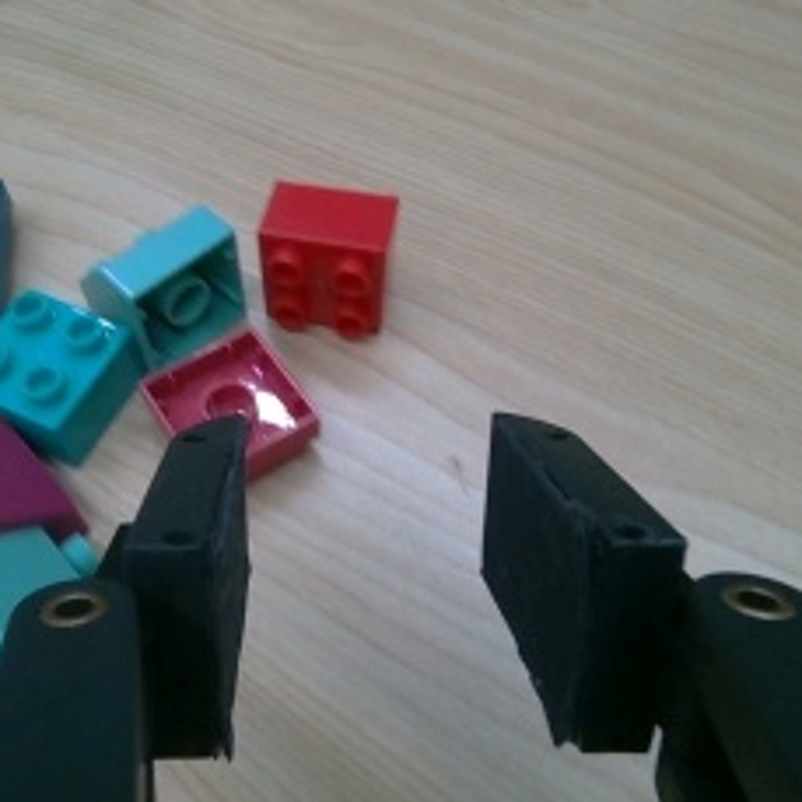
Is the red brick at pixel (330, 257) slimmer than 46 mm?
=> Yes
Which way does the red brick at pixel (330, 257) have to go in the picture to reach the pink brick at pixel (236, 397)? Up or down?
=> down
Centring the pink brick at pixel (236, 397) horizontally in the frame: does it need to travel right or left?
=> right
